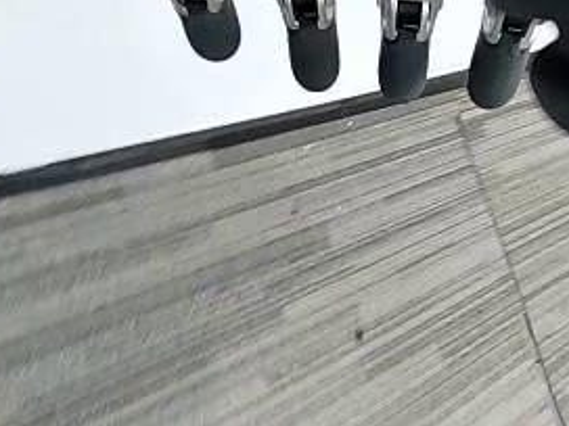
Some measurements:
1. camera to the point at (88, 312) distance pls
60.9 cm
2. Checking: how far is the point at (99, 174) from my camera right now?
63.8 cm
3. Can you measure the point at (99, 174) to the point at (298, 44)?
49.0 cm
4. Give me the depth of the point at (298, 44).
18.0 cm
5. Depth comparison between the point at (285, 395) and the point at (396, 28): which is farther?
the point at (285, 395)
